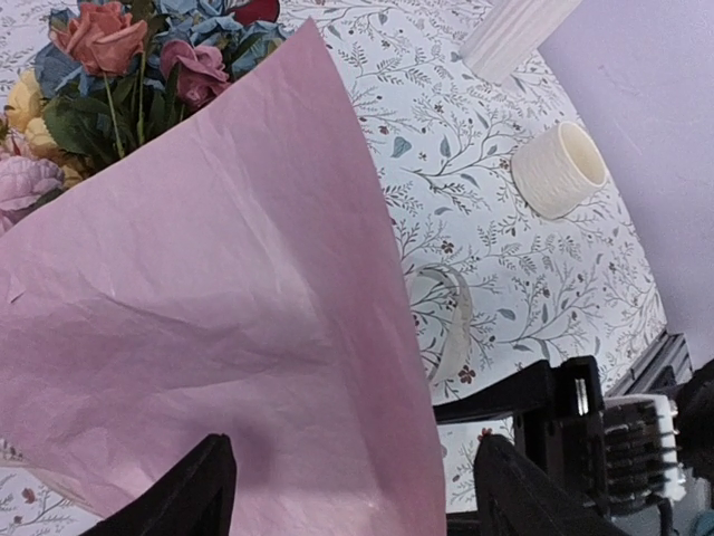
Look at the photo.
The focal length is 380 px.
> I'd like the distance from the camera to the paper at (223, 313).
5 inches
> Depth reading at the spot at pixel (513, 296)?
15 inches
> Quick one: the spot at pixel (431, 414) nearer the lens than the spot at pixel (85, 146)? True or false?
true
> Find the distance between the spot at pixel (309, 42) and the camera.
3 inches
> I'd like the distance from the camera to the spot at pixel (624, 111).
22 inches
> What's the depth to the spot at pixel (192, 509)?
3 inches
